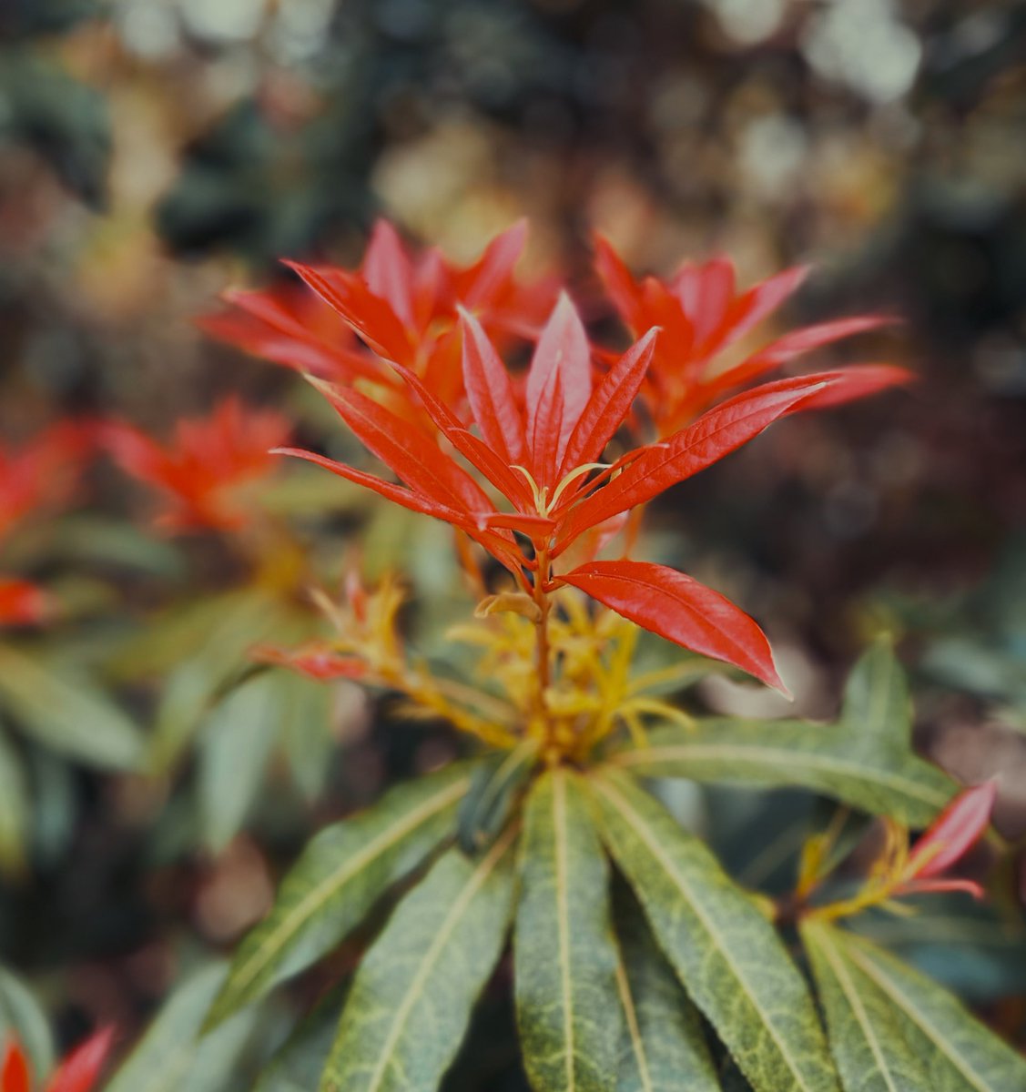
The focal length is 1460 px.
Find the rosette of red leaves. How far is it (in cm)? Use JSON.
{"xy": [554, 457], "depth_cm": 30.0}
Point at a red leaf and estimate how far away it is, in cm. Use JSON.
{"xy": [693, 449], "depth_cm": 27.8}
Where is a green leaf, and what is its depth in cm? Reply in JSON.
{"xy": [797, 763], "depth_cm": 36.0}
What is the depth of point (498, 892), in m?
0.347
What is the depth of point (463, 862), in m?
0.352
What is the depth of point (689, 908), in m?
0.325
